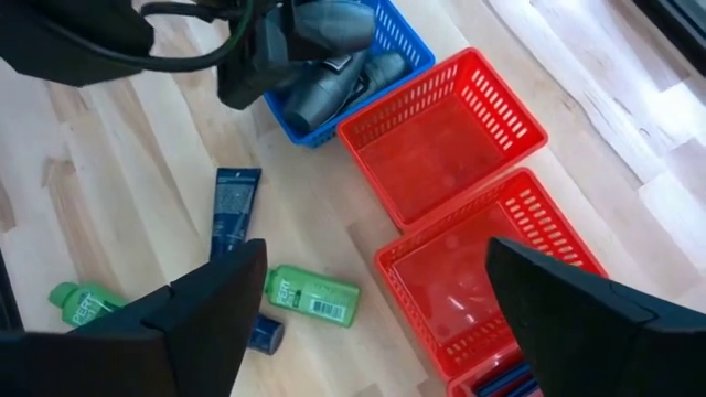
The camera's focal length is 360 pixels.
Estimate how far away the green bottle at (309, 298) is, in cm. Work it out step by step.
True span ≈ 3.7 cm
Endpoints: (305, 315), (317, 274)
Apparent span = √((317 - 305)² + (315 - 274)²) = 43 px
Distance = focal length × true span / apparent span = 360 × 3.7 / 43 = 31.0 cm
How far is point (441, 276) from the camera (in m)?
0.338
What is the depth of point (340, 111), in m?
0.332
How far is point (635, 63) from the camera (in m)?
0.382
